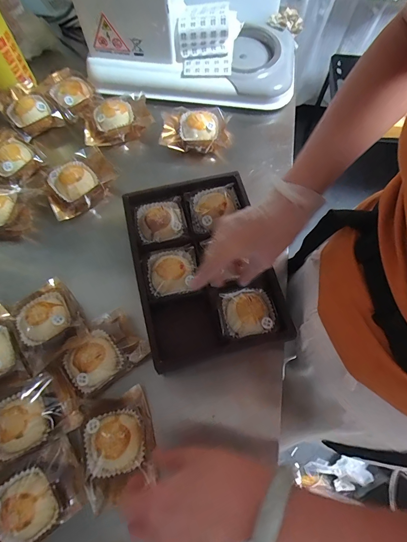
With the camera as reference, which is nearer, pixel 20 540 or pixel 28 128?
pixel 20 540

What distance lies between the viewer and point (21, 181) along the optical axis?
54.4 centimetres

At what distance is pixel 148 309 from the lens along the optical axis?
0.42m

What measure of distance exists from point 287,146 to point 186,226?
262mm

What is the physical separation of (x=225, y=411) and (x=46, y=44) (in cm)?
89.8

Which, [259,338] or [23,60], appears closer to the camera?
[259,338]

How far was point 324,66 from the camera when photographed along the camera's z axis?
4.843 ft

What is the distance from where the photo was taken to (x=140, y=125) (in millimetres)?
561

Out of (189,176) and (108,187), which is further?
(189,176)

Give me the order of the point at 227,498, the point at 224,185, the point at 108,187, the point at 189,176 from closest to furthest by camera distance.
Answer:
the point at 227,498, the point at 224,185, the point at 108,187, the point at 189,176

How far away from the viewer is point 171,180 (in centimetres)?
58.3

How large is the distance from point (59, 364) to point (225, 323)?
0.707 ft

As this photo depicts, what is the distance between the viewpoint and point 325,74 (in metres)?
1.51

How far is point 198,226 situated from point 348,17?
1463 mm

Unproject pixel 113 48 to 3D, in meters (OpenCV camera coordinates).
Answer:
(-0.164, -0.406, 0.579)

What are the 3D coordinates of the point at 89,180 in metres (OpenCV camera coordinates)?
(-0.182, -0.145, 0.505)

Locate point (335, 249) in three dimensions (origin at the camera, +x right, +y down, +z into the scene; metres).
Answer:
(0.144, -0.024, 0.344)

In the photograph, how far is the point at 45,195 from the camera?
0.52 m

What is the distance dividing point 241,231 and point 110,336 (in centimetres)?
22.4

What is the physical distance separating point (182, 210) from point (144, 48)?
33.4 cm

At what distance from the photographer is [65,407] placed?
385mm

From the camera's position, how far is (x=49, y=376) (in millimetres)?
398

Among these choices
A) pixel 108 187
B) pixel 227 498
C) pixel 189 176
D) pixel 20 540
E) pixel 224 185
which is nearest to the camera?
pixel 227 498
